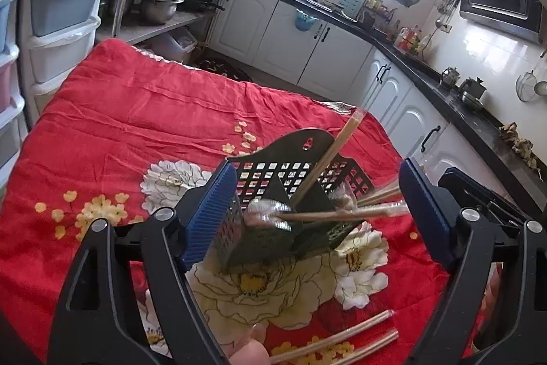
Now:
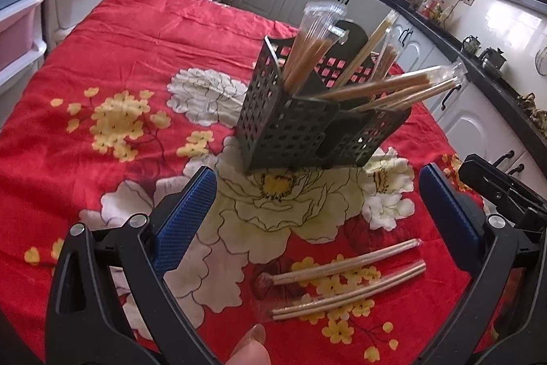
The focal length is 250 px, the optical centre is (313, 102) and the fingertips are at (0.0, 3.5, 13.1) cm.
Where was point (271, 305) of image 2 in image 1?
out of view
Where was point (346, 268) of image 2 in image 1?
[322, 347]
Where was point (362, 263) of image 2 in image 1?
[336, 341]
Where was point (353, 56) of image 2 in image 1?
[317, 159]
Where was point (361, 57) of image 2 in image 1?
[326, 159]
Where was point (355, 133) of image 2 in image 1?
[323, 232]
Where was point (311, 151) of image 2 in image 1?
[282, 249]
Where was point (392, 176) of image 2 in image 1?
[365, 252]
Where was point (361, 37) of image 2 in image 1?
[326, 138]
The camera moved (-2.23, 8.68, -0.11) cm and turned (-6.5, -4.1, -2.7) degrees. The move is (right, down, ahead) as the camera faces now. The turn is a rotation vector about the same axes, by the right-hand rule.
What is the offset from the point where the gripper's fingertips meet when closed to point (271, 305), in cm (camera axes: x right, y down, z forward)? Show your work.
Same point in image 1: out of view, so can't triangulate
Depth by eye ≈ 14.8 cm
Right of the camera ≈ -3.3 cm
Down from the camera ≈ 16.1 cm
Offset = (right, down, depth) - fingertips = (-3.3, 16.1, 14.8) - (0.0, 3.5, 13.1) = (-3.3, 12.6, 1.7) cm
Is that point where the fingertips would close? no
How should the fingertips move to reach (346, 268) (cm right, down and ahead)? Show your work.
Same point in image 1: (322, 347)
Lens distortion: too large to triangulate
Depth by eye ≈ 20.3 cm
Right of the camera ≈ 3.2 cm
Down from the camera ≈ 16.2 cm
Offset = (right, down, depth) - fingertips = (3.2, 16.2, 20.3) - (0.0, 3.5, 13.1) = (3.2, 12.7, 7.2) cm
Is that point where the fingertips would close? no
